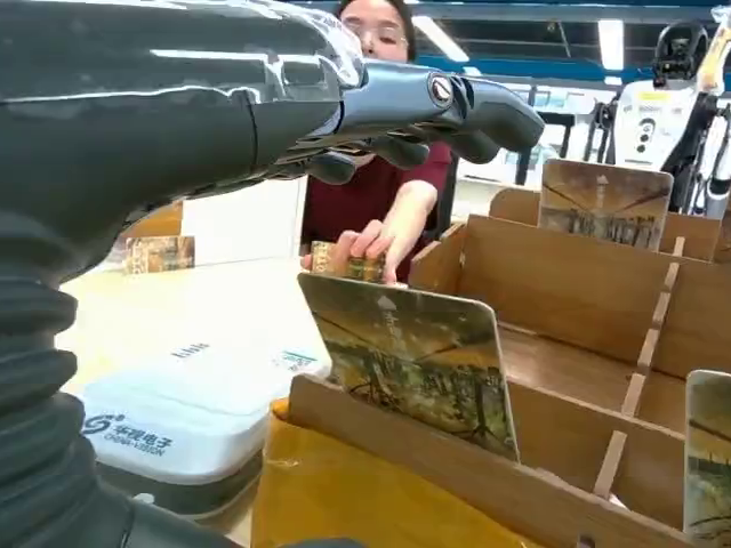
pixel (129, 466) distance from lens: 0.176 meters
pixel (594, 284) to pixel (530, 321) dist: 0.034 meters
proximity winner pixel (500, 482) vs pixel (530, 321): pixel (500, 482)
